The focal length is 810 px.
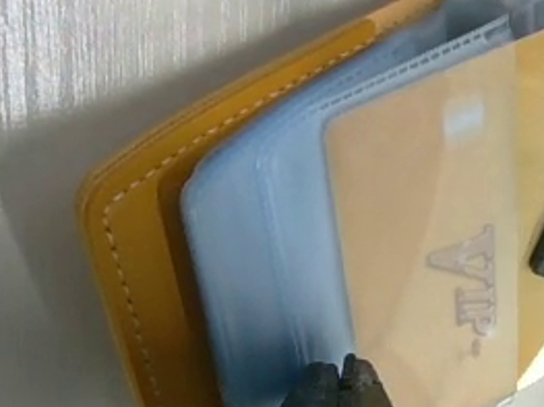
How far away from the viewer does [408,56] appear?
13.0 cm

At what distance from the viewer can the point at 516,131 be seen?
14.7 cm

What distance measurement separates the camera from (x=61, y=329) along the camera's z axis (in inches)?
4.56

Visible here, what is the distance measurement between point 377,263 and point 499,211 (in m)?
0.030

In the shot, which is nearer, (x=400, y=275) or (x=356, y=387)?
(x=356, y=387)

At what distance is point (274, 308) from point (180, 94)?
0.035m

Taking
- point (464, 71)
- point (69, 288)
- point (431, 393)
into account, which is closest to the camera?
point (69, 288)

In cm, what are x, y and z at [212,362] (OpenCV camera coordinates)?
(-0.9, 2.5, 12.4)

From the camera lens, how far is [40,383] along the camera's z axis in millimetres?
116

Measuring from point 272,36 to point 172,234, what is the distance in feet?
0.112

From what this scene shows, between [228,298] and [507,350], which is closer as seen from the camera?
[228,298]

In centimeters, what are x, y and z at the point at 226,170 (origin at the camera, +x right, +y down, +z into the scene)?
(-0.6, -0.4, 11.2)

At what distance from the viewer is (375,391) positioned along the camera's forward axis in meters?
0.121

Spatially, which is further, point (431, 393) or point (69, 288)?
point (431, 393)

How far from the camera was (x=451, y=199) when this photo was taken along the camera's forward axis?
14.4 centimetres

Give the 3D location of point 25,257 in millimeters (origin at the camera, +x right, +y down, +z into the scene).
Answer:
(-32, 7, 109)

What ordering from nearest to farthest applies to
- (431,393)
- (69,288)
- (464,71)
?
(69,288) < (464,71) < (431,393)

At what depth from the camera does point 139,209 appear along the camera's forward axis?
0.110 metres

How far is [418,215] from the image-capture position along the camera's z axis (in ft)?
0.463

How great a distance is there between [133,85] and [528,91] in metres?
0.073

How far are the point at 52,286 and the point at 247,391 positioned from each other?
0.035 metres

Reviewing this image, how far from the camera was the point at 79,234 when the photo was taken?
0.112m
